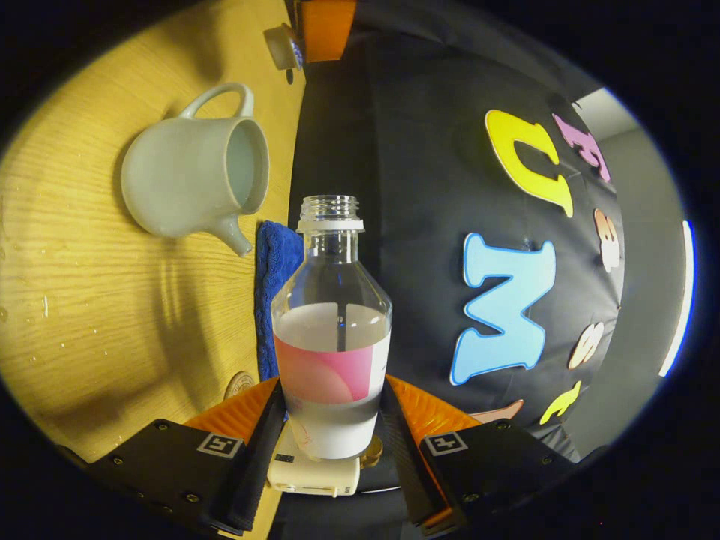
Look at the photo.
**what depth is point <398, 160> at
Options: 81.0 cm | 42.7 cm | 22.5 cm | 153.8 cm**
42.7 cm

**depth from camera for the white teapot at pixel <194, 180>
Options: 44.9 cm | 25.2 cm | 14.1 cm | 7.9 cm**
7.9 cm

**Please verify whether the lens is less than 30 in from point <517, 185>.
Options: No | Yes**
Yes

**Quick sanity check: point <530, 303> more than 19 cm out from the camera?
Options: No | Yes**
Yes

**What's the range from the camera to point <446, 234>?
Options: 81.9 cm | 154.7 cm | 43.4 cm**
43.4 cm

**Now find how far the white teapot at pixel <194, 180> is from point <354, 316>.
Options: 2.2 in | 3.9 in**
3.9 in

